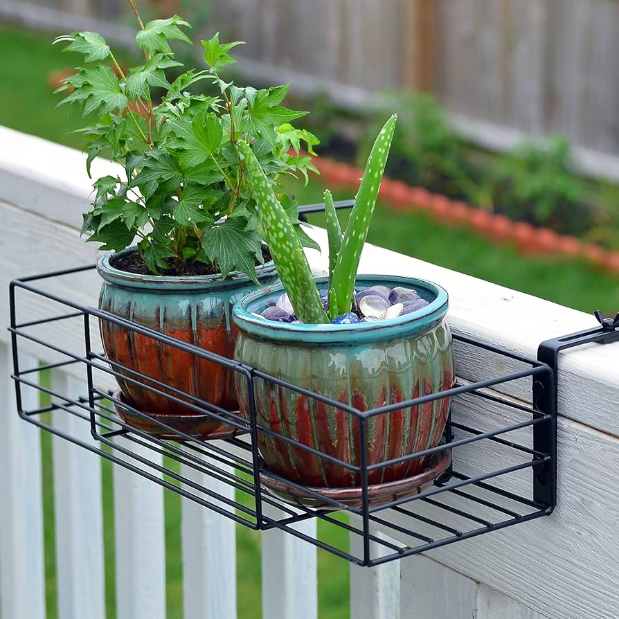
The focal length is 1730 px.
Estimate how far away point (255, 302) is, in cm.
127.8
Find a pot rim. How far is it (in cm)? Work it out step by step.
Position in the image: (346, 331)
Opposite edges: (236, 325), (448, 306)
Size in pixels = sqrt((448 - 236)^2 + (325 - 306)^2) = 213 px
Real size: about 14.8 cm
Depth = focal length * real size / size in pixels = 1730 * 14.8 / 213 = 120.2 cm
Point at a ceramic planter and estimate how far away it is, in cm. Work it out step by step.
Position in the image: (347, 381)
Opposite edges: (239, 400), (453, 371)
Size in pixels = sqrt((453 - 239)^2 + (400 - 371)^2) = 216 px
Real size: about 15.1 cm
Depth = focal length * real size / size in pixels = 1730 * 15.1 / 216 = 120.9 cm
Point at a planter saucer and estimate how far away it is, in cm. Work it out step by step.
Position in the image: (356, 492)
Opposite edges: (273, 494), (446, 469)
Size in pixels = sqrt((446 - 273)^2 + (494 - 469)^2) = 175 px
Real size: about 12.6 cm
Depth = focal length * real size / size in pixels = 1730 * 12.6 / 175 = 124.6 cm
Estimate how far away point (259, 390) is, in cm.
123.2
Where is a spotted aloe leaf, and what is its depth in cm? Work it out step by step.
Position in the image: (361, 221)
Opposite edges: (336, 314), (394, 114)
Size in pixels = sqrt((394 - 336)^2 + (314 - 114)^2) = 208 px
Real size: about 14.7 cm
Depth = focal length * real size / size in pixels = 1730 * 14.7 / 208 = 122.3 cm
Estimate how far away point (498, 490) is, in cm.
129.1
